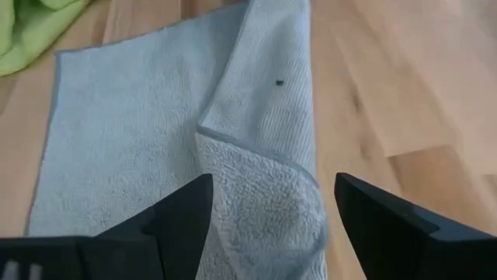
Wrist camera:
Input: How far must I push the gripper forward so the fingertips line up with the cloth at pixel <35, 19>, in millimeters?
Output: I'd say 215 millimeters.
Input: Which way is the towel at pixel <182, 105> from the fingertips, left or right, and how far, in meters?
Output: That's 0.067 meters left.
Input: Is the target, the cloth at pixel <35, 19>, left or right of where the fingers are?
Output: Should be left.
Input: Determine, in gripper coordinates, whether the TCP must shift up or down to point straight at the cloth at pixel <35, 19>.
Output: Move up.
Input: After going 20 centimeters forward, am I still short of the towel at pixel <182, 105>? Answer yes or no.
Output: no
